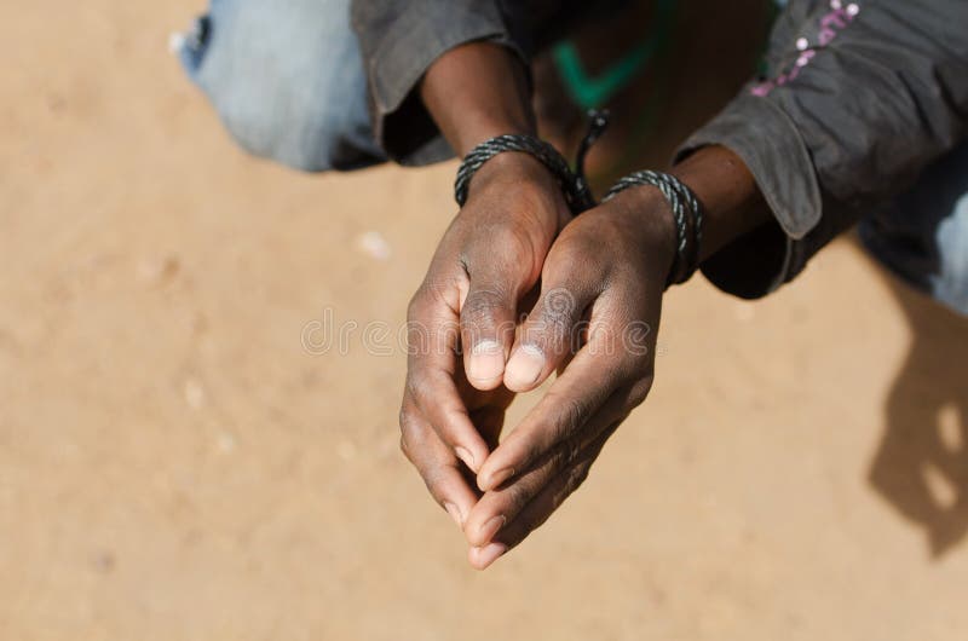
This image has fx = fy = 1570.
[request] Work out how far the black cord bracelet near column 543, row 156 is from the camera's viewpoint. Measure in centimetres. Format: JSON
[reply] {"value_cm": 74.0}
